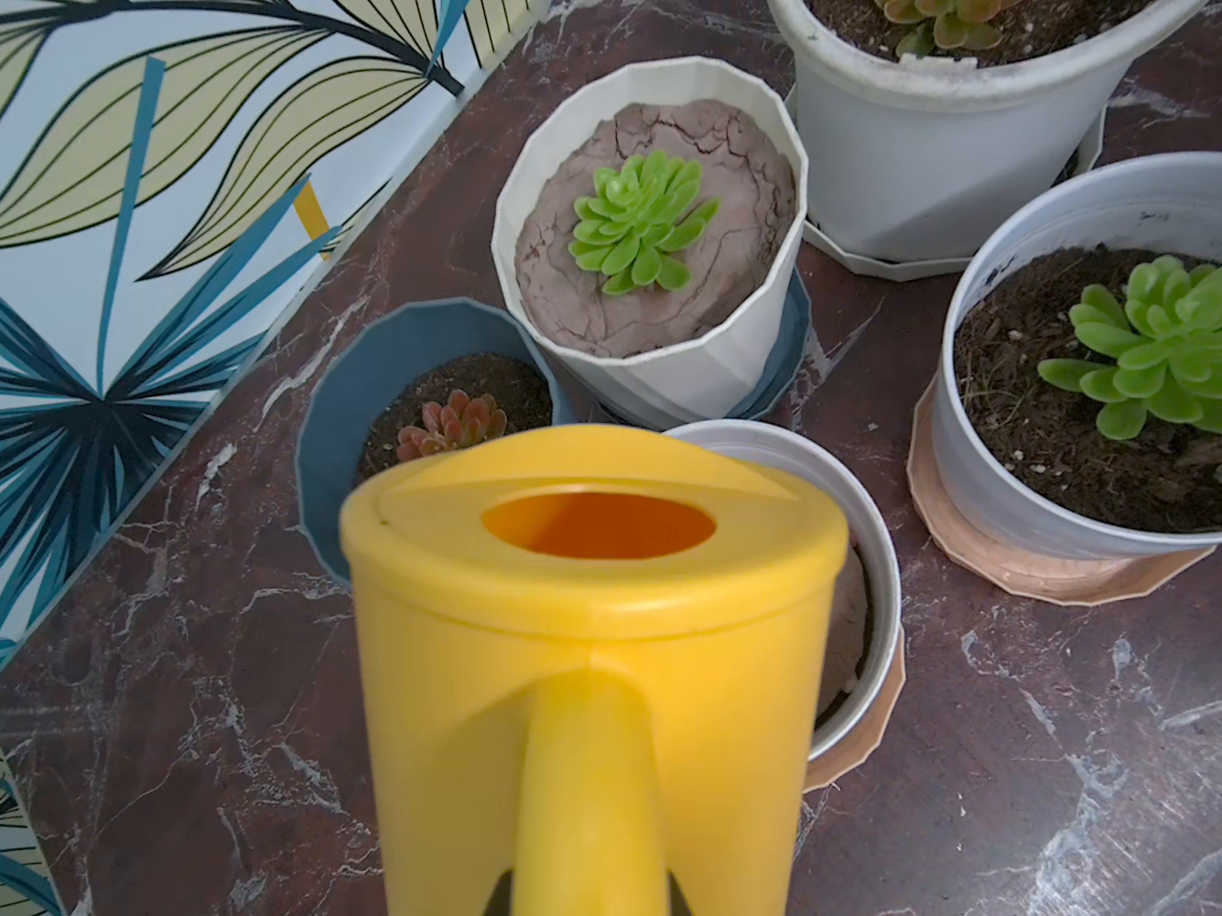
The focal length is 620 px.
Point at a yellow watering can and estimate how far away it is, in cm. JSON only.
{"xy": [593, 576], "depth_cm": 8.3}
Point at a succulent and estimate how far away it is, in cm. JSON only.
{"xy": [1191, 343], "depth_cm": 20.3}
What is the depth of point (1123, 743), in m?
0.286
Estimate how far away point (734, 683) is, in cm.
9.0
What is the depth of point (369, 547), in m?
0.095
